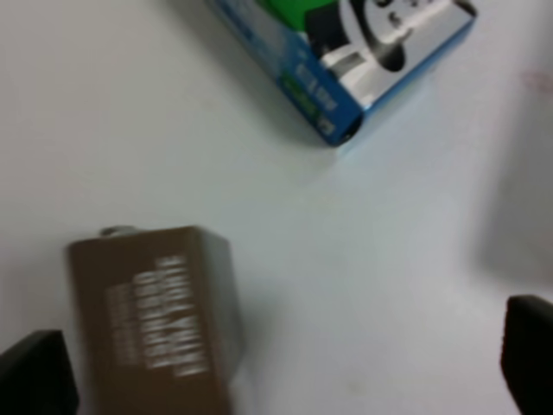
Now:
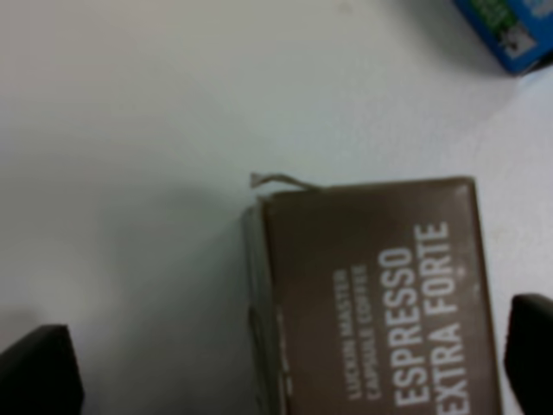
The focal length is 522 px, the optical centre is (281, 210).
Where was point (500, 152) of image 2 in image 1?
[326, 201]
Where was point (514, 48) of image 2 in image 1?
[326, 129]
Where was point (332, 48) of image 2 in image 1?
[200, 132]
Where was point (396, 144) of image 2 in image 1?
[250, 198]
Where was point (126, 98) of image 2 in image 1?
[48, 173]
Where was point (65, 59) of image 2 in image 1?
[2, 148]
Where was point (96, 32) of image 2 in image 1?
[25, 128]
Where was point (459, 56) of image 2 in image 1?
[293, 134]
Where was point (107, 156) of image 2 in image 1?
[34, 216]
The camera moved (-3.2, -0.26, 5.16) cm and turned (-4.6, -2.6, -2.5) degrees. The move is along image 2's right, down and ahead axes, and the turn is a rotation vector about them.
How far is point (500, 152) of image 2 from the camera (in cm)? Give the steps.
In image 1: (326, 201)
Lens distortion: small
Without the rotation = (326, 201) rotated by (4.6, 2.6, 2.5) degrees = (352, 161)
Disparity in x = 352 - 500 = -148 px
Pixels from centre = 352 - 281 = 71 px
Depth = (focal length · move right - pixels from centre · move ahead) / disparity = (522 · (-3.2) - 71 · 5.16) / (-148) = (-1670.4 - 366.36) / (-148) = -2036.76 / (-148) = 13.8 cm
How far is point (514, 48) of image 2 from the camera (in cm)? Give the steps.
In image 1: (326, 129)
Lens distortion: small
Without the rotation = (326, 129) rotated by (4.6, 2.6, 2.5) degrees = (355, 88)
Disparity in x = 355 - 514 = -159 px
Pixels from centre = 355 - 281 = 74 px
Depth = (focal length · move right - pixels from centre · move ahead) / disparity = (522 · (-3.2) - 74 · 5.16) / (-159) = (-1670.4 - 381.84) / (-159) = -2052.24 / (-159) = 12.9 cm
